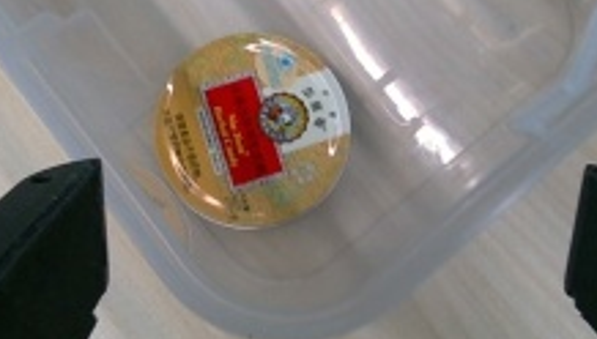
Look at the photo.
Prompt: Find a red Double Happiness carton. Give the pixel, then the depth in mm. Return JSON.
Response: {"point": null, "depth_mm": null}

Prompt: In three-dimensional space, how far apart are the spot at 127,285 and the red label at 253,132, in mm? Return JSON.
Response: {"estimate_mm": 77}

